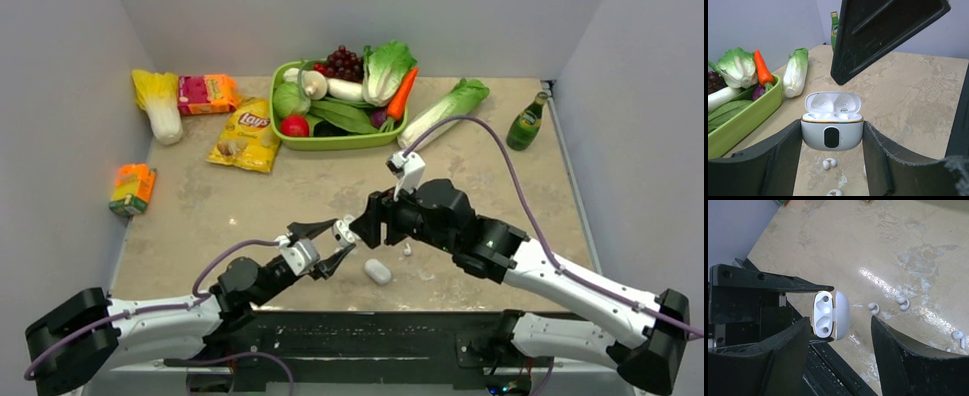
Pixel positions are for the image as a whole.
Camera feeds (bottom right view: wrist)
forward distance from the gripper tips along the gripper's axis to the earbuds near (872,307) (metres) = 0.133
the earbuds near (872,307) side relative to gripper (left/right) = right
